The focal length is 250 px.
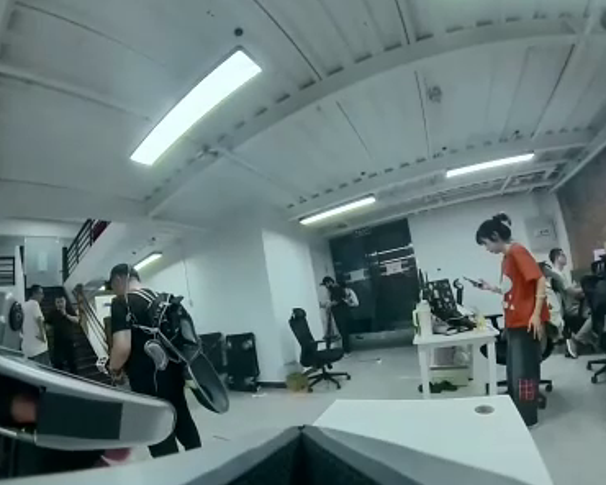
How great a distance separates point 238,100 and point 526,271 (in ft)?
8.677

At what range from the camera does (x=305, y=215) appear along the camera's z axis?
4541 millimetres

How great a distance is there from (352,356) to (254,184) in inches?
148.51

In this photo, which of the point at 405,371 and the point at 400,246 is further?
the point at 400,246

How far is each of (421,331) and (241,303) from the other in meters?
3.008

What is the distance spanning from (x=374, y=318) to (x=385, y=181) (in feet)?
10.106

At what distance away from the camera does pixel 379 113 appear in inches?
104.08

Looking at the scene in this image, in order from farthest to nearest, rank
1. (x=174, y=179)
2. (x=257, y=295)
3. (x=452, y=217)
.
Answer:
(x=452, y=217) → (x=257, y=295) → (x=174, y=179)

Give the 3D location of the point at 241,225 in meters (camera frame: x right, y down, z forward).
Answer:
(-1.039, -0.312, 4.232)

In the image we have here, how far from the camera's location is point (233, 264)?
4181 millimetres

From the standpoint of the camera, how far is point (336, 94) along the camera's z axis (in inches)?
82.47

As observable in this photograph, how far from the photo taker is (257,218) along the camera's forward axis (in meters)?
4.093

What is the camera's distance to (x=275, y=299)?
3.827m

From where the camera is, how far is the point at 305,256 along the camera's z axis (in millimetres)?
4970

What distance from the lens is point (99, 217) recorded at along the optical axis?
285.6cm

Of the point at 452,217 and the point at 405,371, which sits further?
the point at 452,217

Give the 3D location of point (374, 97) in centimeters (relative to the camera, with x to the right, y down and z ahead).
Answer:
(68.9, -147.1, 238.9)

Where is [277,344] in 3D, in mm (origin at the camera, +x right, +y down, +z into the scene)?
(-402, 1576, 3591)

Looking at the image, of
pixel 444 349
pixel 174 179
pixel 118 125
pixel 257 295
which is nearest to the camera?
pixel 118 125

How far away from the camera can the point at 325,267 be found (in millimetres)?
5651

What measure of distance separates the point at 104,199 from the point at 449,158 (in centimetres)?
491.4

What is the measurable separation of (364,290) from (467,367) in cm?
329.4

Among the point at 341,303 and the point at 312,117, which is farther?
the point at 341,303
